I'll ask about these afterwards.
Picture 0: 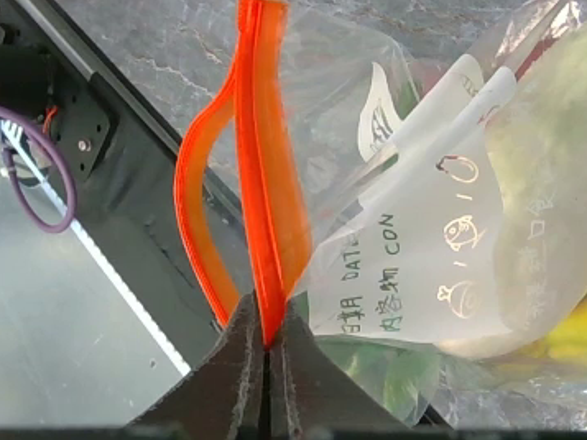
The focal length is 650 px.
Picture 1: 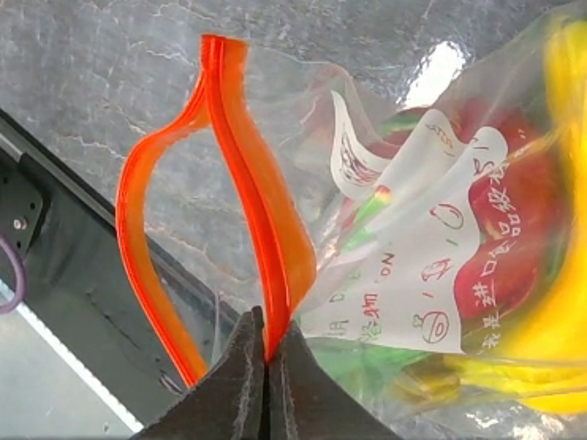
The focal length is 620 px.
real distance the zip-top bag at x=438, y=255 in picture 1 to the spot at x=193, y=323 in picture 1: 20.2 centimetres.
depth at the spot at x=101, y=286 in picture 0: 54.8 centimetres.
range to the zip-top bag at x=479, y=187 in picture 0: 21.3 centimetres.
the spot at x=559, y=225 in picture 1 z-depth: 28.1 centimetres.
